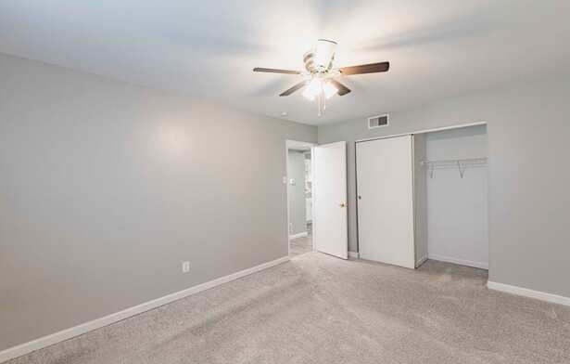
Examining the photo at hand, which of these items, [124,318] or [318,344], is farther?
[124,318]

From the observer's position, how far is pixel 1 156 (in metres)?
2.15

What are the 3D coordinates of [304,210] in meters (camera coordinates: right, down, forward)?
(0.51, 0.72, 6.70)

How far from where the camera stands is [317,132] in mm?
5204

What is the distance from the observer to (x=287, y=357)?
2.12 m

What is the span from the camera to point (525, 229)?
3.02 meters

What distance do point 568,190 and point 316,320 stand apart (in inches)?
120

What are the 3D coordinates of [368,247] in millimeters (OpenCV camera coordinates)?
(1462, 1140, 4549)

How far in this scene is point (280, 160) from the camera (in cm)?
444

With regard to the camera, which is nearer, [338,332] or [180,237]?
[338,332]

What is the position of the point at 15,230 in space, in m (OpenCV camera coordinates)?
(-2.26, 0.41, 2.20)

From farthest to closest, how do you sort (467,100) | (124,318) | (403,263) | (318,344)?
(403,263)
(467,100)
(124,318)
(318,344)

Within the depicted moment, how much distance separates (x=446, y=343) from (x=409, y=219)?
2045mm

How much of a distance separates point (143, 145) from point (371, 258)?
388 centimetres

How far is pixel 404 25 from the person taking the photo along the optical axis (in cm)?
181

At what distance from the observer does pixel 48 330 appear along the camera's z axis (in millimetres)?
2329

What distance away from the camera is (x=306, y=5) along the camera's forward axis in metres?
1.60

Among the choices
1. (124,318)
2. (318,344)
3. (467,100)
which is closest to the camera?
(318,344)

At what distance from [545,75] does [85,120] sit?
4.84 meters

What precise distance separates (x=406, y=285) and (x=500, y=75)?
2.70 metres

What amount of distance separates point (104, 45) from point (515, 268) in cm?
483

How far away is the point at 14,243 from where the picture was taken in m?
2.19

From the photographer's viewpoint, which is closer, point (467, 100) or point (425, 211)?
point (467, 100)
